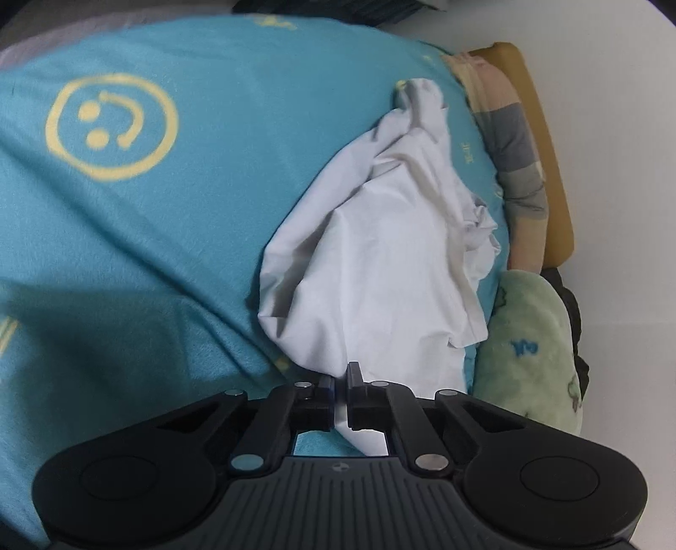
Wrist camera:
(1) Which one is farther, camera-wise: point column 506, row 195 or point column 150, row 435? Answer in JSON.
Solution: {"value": "point column 506, row 195"}
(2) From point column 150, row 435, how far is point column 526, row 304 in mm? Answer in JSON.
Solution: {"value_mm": 644}
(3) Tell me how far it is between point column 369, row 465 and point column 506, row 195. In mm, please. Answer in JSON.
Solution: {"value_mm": 855}
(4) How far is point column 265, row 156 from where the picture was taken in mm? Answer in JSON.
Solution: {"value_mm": 199}
